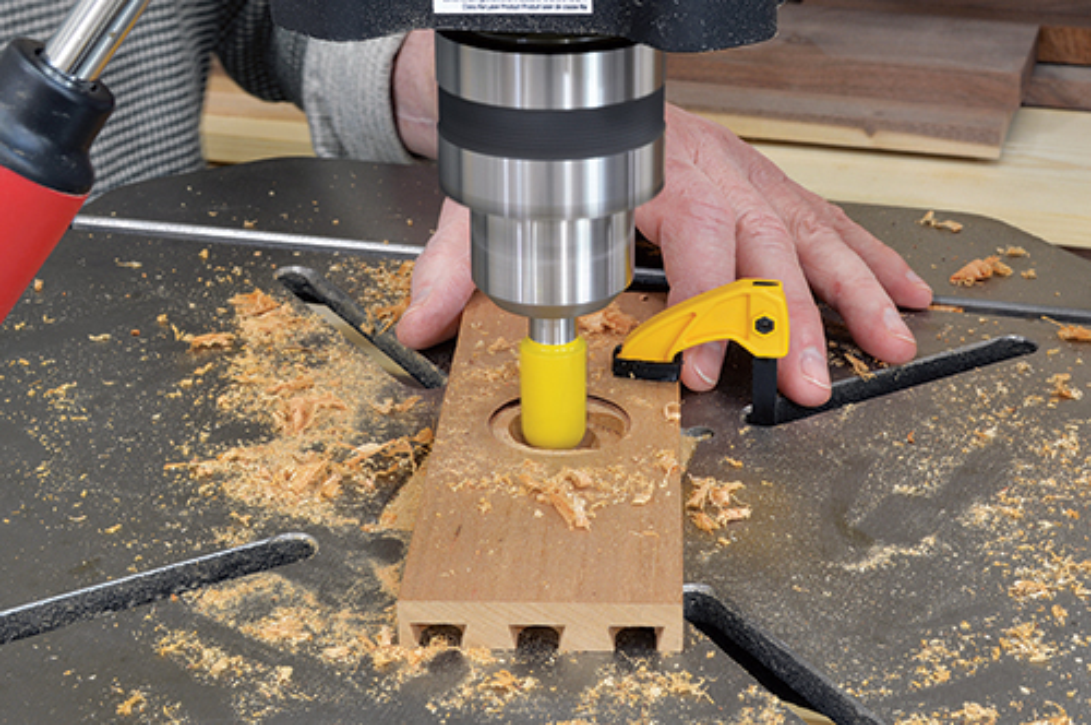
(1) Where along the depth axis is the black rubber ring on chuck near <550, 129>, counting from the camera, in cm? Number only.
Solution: 44.7
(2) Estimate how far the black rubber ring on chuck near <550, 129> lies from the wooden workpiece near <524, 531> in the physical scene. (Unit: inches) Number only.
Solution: 4.7
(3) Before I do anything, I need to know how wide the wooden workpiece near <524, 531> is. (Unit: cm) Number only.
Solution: 7.3
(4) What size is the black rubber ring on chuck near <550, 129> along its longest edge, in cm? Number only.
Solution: 5.7
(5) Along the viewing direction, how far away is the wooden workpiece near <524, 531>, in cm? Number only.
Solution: 50.2
